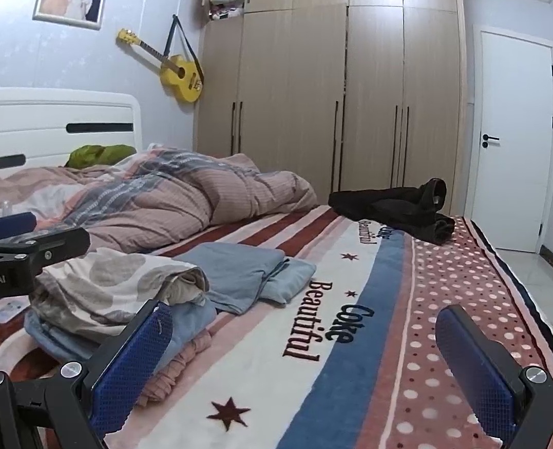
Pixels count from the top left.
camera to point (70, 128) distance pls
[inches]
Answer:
54.5 inches
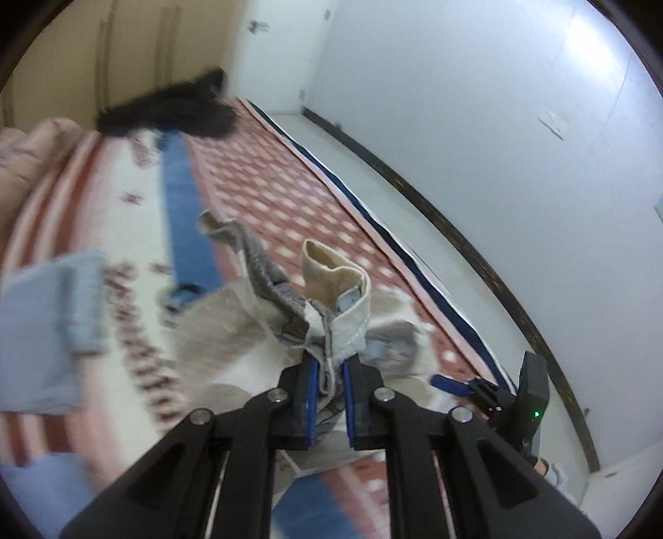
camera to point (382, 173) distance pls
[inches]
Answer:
72.9 inches
